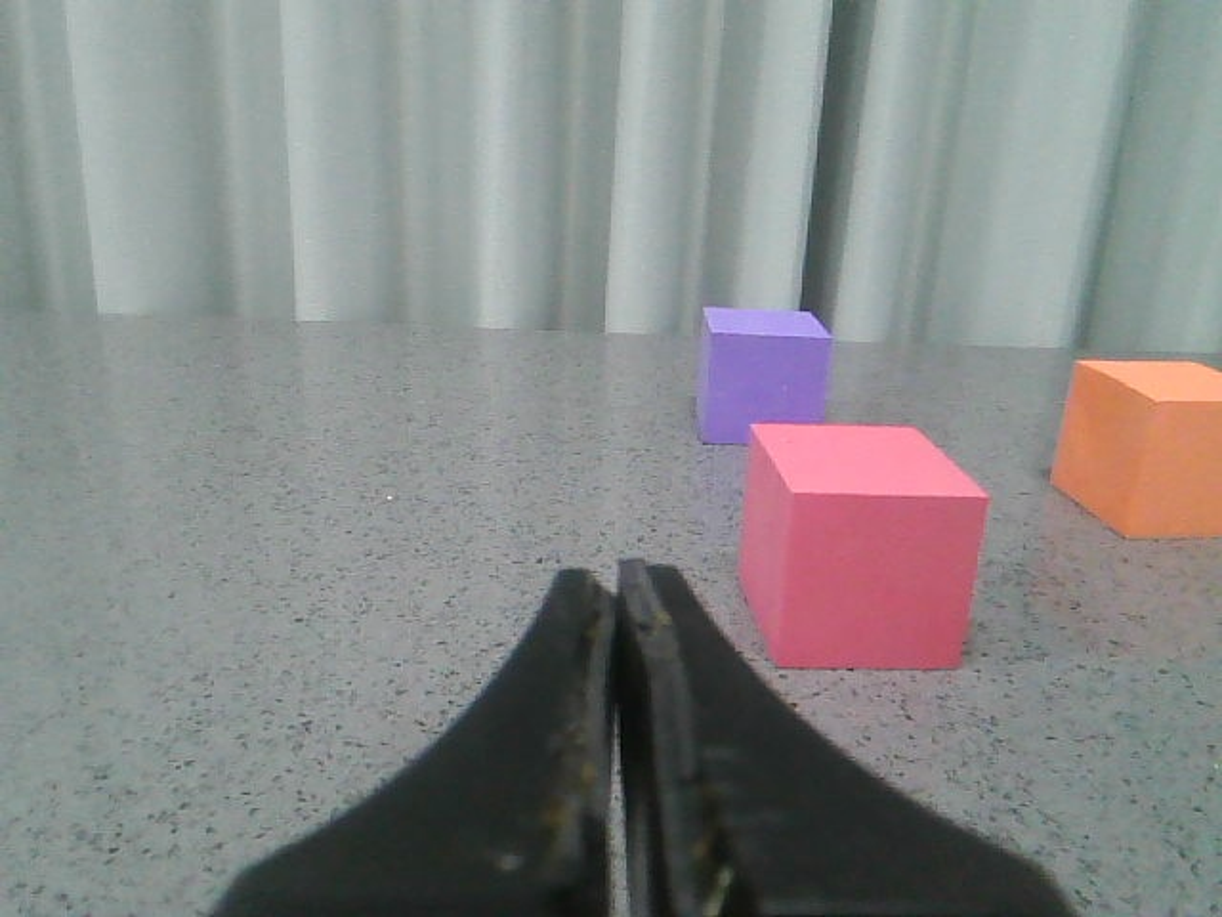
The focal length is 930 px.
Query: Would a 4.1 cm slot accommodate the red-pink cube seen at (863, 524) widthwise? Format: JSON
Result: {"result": false}
